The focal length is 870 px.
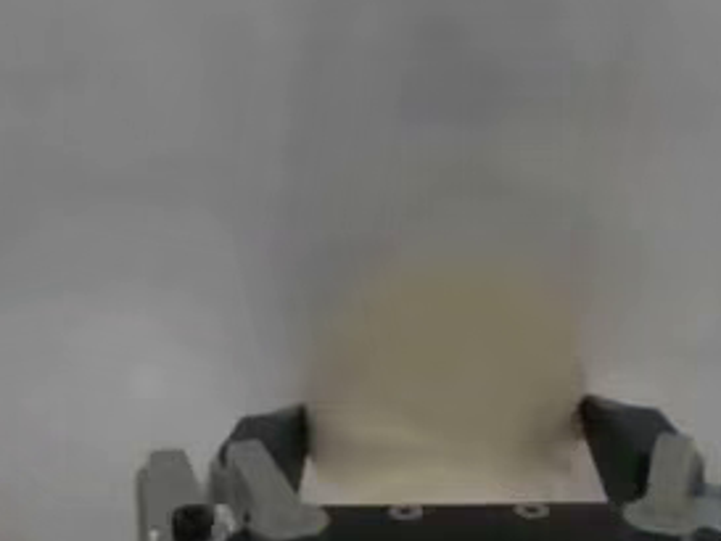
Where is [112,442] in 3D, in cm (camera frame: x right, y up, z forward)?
(-6.2, -4.3, 22.5)

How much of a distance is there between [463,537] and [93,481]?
0.108m

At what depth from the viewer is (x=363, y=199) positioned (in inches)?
9.07

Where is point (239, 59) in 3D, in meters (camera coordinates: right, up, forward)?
(-0.030, 0.053, 0.218)

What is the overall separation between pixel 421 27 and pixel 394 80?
16 mm

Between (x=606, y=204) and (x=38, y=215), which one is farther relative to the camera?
(x=606, y=204)

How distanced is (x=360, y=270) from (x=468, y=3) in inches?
3.02

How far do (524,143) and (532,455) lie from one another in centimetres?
8.5

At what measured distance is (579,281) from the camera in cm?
24.3

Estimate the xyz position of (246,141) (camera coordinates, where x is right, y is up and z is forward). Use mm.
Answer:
(-28, 33, 221)

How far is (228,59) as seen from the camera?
0.714 ft

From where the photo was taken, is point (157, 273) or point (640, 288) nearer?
point (157, 273)

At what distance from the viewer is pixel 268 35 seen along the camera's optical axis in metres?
0.219

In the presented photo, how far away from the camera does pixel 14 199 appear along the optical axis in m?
0.210

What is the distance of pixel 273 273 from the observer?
22.7 cm

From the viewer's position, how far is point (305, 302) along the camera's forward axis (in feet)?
0.752

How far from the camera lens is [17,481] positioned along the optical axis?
8.66 inches

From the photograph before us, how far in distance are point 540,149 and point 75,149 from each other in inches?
4.76

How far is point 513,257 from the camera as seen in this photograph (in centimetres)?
23.9

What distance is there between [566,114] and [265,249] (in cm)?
9.0
